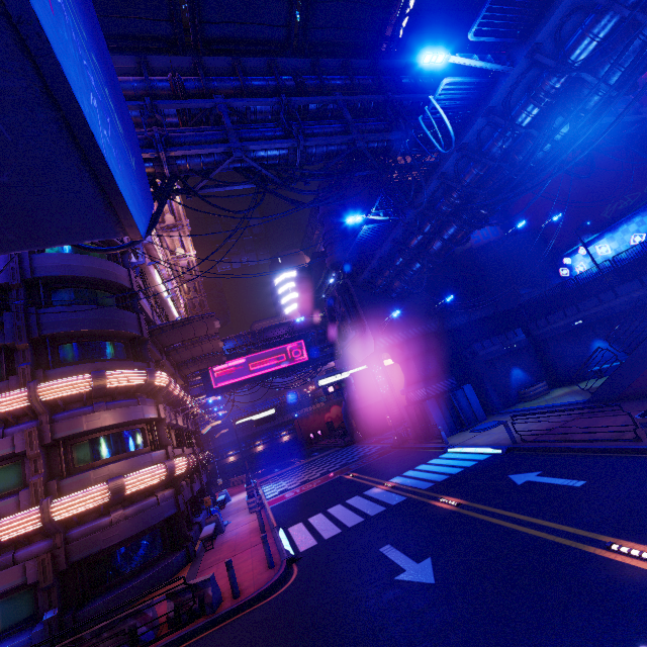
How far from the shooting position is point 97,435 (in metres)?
14.5

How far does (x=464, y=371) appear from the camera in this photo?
25609mm

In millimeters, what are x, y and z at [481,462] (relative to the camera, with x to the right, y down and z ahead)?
(7256, 6375, 14836)

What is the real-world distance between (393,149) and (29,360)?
18.6 metres

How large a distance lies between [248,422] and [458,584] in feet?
185

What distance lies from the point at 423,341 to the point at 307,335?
67.2 ft

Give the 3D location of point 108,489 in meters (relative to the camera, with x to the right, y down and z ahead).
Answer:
(-8.70, 6.74, 13.10)

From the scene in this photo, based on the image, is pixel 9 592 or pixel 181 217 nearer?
pixel 9 592

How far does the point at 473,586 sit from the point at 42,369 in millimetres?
17399

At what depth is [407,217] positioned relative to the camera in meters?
17.0

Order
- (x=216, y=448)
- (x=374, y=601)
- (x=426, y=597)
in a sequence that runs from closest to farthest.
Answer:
(x=426, y=597) < (x=374, y=601) < (x=216, y=448)

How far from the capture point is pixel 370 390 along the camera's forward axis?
42.8 m

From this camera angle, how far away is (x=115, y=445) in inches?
592

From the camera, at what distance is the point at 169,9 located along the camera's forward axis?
37.5 ft

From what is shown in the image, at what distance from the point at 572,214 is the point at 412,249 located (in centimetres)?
1941

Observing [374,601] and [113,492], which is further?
[113,492]

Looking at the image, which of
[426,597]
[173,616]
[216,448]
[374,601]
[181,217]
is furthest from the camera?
[216,448]

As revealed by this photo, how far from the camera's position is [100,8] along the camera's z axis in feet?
35.5

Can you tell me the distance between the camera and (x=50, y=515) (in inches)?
476

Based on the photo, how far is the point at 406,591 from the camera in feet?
24.8

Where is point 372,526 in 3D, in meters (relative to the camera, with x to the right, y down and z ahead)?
(1.84, 7.62, 12.16)

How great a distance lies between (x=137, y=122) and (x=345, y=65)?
937 centimetres

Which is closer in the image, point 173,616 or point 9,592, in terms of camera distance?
point 173,616
